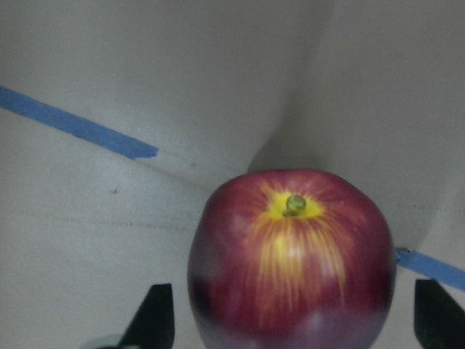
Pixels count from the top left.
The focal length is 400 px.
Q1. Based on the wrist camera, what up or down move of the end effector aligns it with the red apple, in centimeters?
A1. up: 3.0 cm

